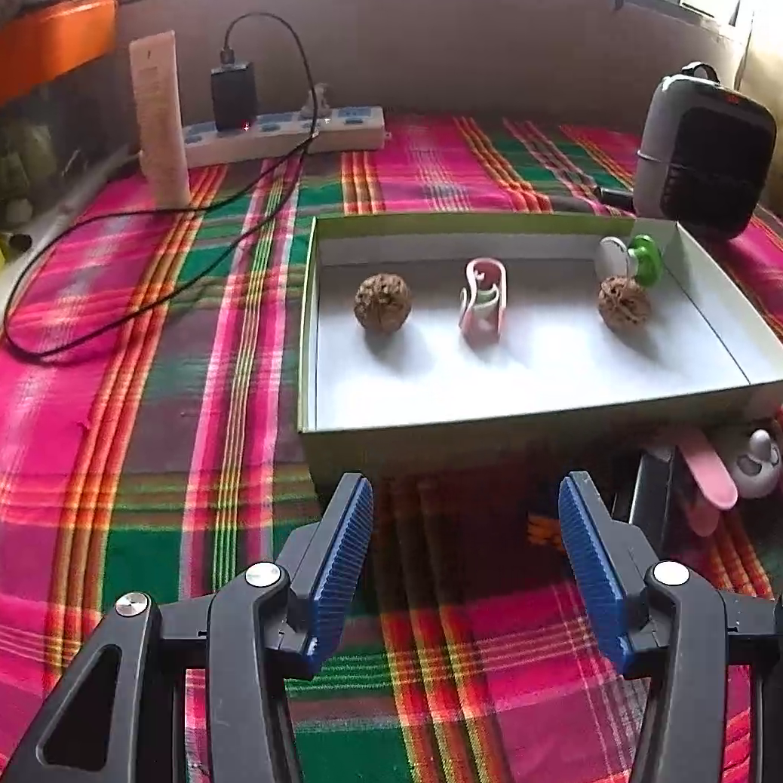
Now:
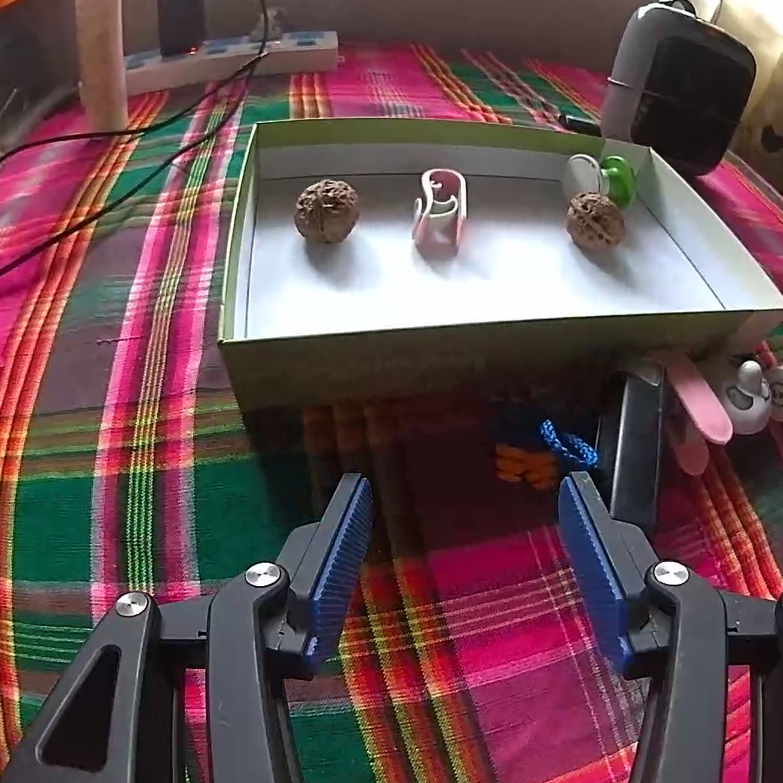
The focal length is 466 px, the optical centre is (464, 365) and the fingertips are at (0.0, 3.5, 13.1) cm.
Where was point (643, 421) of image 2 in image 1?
[654, 489]
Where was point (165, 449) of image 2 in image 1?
[247, 511]
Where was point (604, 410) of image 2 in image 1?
[621, 486]
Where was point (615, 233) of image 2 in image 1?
[642, 314]
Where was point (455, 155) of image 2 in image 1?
[497, 242]
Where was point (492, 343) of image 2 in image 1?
[530, 427]
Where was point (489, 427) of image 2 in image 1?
[524, 500]
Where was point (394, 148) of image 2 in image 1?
[440, 238]
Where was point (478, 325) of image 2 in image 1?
[517, 415]
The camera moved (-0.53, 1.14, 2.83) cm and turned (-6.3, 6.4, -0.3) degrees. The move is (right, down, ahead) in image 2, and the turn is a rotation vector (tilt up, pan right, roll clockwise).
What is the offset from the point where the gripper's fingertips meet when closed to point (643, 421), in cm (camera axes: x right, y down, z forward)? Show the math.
Match in image 1: (654, 489)
Lens distortion: too large to triangulate
Depth ≈ 13.7 cm
Right of the camera ≈ 5.6 cm
Down from the camera ≈ 1.7 cm
From the fingertips = (right, down, depth) − fingertips = (5.6, 1.7, 13.7) − (0.0, 3.5, 13.1) = (5.6, -1.8, 0.6) cm
Between the fingers? no
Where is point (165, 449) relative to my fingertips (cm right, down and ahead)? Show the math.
Match in image 1: (247, 511)
Lens distortion: too large to triangulate
Depth ≈ 12.5 cm
Right of the camera ≈ -9.6 cm
Down from the camera ≈ 2.7 cm
From the fingertips = (right, down, depth) − fingertips = (-9.6, 2.7, 12.5) − (0.0, 3.5, 13.1) = (-9.6, -0.8, -0.6) cm
Between the fingers? no
